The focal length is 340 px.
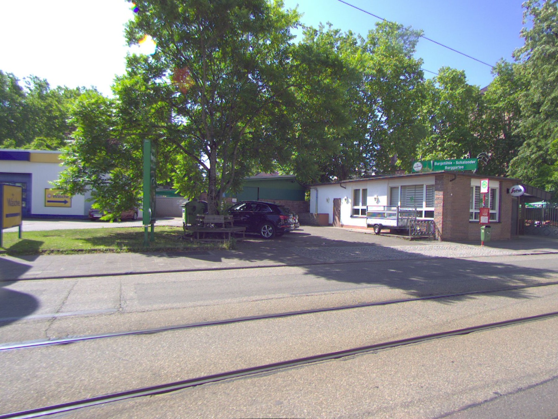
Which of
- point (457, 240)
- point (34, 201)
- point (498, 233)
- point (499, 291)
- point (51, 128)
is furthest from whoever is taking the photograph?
point (51, 128)

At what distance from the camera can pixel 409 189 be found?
65.6 feet

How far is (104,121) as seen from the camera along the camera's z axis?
12442 millimetres

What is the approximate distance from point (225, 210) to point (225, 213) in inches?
29.1

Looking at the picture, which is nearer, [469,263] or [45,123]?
[469,263]

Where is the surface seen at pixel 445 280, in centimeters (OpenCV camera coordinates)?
(351, 144, 728)

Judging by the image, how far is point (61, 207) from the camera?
925 inches

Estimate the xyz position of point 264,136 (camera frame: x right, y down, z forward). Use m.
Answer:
(-0.58, -2.89, 14.11)

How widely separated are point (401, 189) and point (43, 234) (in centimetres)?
1786

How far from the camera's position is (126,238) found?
11.2 meters

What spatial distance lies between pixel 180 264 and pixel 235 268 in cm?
134

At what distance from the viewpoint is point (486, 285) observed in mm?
7013

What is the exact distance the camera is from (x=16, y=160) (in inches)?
918

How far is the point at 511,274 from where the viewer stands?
8.35 m

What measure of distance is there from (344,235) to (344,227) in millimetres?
4496

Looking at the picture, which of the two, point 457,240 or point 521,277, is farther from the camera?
point 457,240

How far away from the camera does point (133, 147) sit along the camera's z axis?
1379 cm

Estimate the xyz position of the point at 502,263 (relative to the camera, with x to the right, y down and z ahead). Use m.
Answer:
(6.55, 1.51, 10.17)

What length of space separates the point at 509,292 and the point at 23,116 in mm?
54185

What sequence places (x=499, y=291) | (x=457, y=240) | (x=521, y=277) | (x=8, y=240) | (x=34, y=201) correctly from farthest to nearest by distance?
(x=34, y=201) → (x=457, y=240) → (x=8, y=240) → (x=521, y=277) → (x=499, y=291)

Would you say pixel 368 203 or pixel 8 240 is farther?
pixel 368 203

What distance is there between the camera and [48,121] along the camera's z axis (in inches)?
1768

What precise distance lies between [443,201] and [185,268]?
14370 mm
